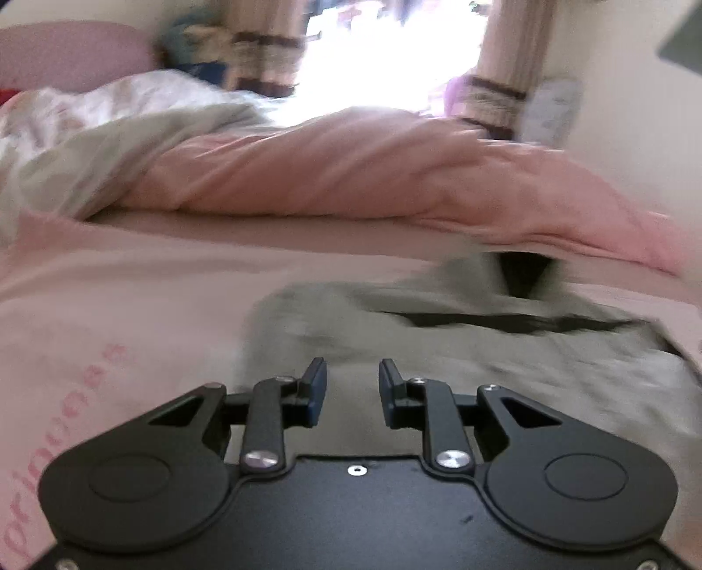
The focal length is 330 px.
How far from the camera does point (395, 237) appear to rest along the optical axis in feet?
1.56

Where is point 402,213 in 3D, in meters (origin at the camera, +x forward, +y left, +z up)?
(0.498, -0.067, 0.106)

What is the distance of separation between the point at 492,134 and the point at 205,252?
230.5 cm

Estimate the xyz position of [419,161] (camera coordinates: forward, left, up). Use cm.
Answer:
(46.7, -9.0, 18.4)

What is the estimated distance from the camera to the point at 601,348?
274mm

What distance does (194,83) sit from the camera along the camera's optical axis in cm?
112.4

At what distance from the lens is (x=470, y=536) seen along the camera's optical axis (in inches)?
1.51

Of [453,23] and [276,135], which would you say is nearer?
[276,135]

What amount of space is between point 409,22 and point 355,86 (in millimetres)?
824

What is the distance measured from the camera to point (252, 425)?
0.07 meters

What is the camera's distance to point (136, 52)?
995 millimetres

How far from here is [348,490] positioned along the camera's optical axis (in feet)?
0.17

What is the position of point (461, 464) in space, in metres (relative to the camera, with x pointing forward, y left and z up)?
(0.057, -0.021, -0.037)

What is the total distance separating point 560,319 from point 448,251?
0.20 meters

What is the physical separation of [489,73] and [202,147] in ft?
7.18

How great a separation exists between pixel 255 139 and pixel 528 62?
2319mm

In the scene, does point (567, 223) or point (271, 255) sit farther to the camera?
point (567, 223)

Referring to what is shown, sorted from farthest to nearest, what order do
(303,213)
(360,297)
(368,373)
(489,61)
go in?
(489,61) → (303,213) → (360,297) → (368,373)

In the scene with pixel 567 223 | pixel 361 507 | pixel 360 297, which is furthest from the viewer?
pixel 567 223

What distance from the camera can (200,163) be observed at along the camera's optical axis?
0.39m

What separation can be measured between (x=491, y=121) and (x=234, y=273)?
90.44 inches

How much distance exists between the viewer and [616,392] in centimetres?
20.3

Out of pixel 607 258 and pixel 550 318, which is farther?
pixel 607 258
